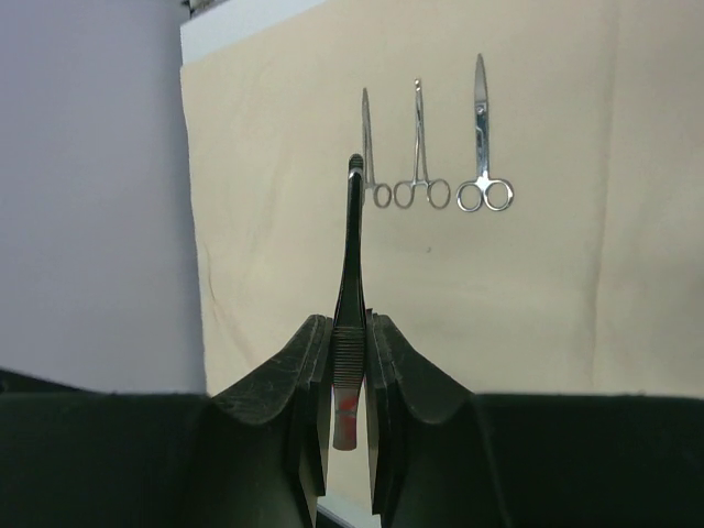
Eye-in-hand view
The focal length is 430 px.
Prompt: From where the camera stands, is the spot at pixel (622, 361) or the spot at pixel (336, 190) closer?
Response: The spot at pixel (622, 361)

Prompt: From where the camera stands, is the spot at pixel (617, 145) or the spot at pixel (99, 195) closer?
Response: The spot at pixel (617, 145)

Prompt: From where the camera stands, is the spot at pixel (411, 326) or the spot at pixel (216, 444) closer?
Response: The spot at pixel (216, 444)

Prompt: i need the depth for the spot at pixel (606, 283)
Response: 0.330 meters

